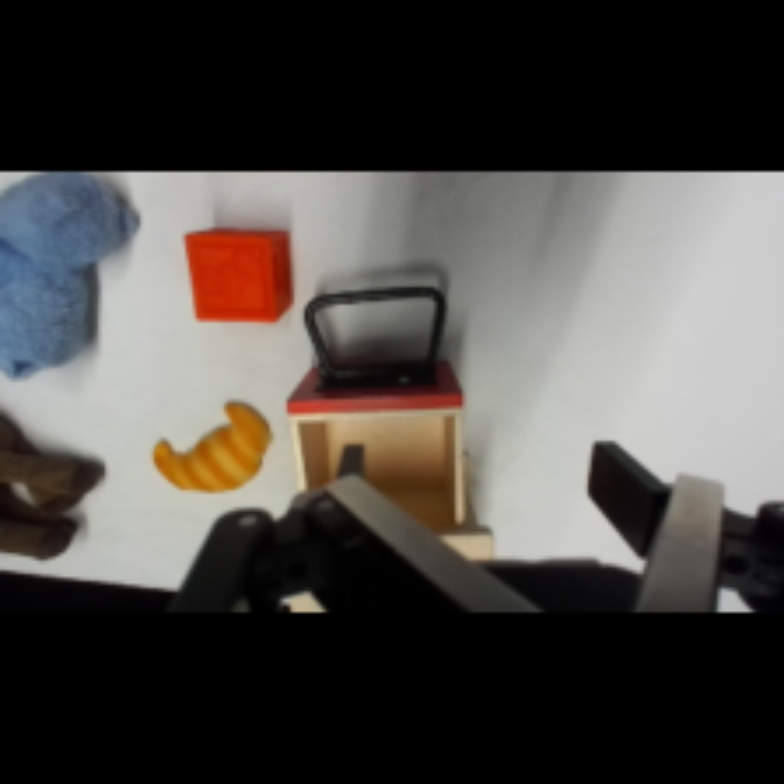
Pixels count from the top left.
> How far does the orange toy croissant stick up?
2.7 centimetres
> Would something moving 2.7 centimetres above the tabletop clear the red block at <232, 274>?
No
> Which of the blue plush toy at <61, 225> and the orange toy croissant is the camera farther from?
The orange toy croissant
